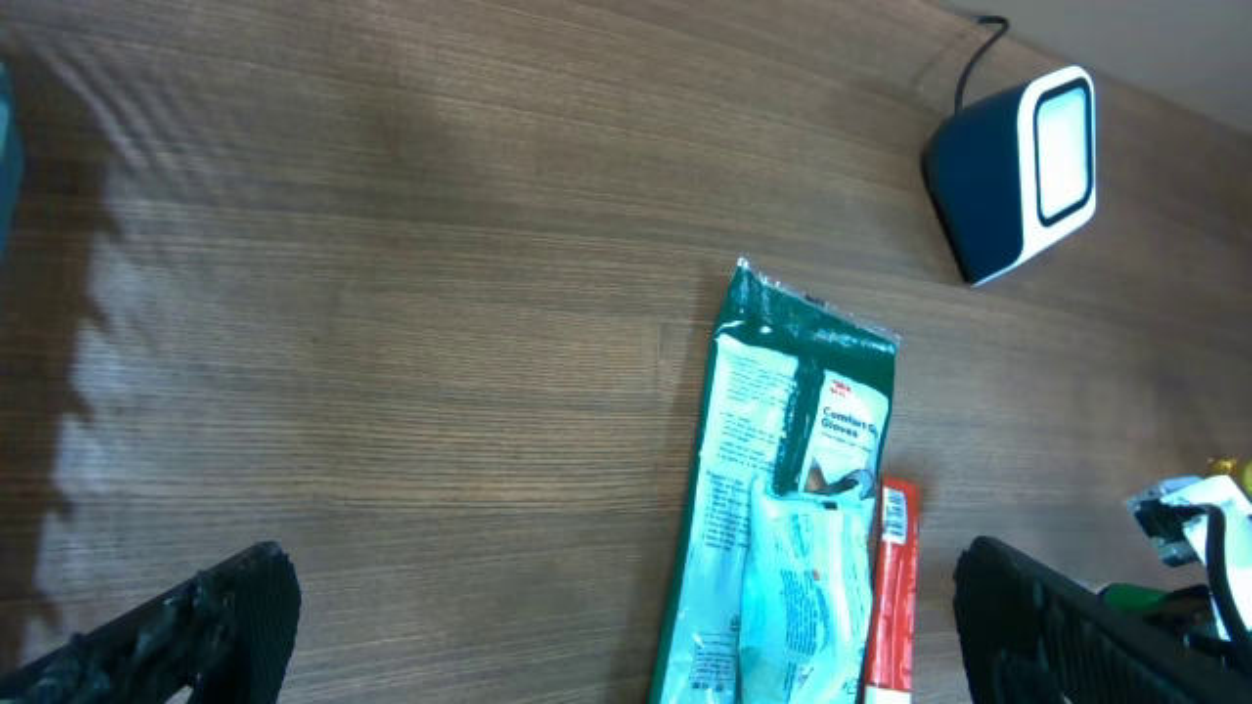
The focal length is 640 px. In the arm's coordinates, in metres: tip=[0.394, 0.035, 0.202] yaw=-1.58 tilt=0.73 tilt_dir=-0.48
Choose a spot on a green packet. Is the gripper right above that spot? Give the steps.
Green packet: pixel (803, 360)
Spot straight below the gripper: (445, 503)
Offset right in the image ≈ 0.197 m
Offset up in the image ≈ 0.082 m
Image right, in the arm's axes = (cos(yaw), sin(yaw)) = (cos(-1.58), sin(-1.58)) = (-0.009, -1.000)
Image up, in the arm's axes = (-sin(yaw), cos(yaw)) = (1.000, -0.009)
Move = offset right × image right + offset up × image up = 0.197 × (-0.009, -1.000) + 0.082 × (1.000, -0.009) = (0.080, -0.198) m
New position = tip + move = (0.394, 0.035) + (0.080, -0.198) = (0.474, -0.163) m
Length of the move = √(0.080² + (-0.198)²) = 0.214 m
Lined up (within 0.02 m)? 0.214 ≥ 0.02, so no
